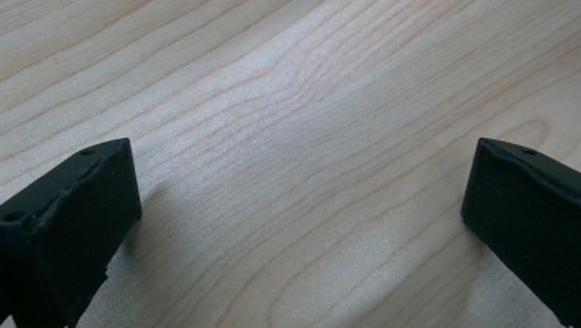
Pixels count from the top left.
how far away is point [251, 116] from the camera in this shot
A rough figure will do. Spell it out.

Eleven centimetres.

Tell me the distance from the viewpoint to point [142, 255]. A rough figure will do. Spell it out.

Nine centimetres.

Give me the range from the camera to point [311, 189]. A rough figure will do. Spell it out.

Ten centimetres.

